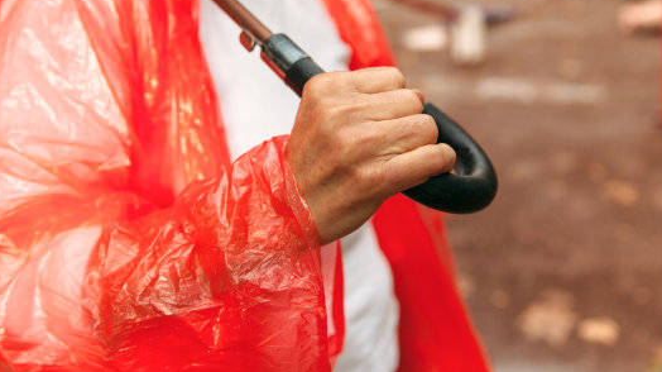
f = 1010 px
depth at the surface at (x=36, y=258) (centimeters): 52.2
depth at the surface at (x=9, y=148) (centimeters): 53.7
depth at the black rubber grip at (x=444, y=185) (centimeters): 51.2
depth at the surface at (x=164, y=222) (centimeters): 53.1
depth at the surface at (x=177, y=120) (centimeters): 59.6
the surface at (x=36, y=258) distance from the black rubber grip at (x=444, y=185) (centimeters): 21.4
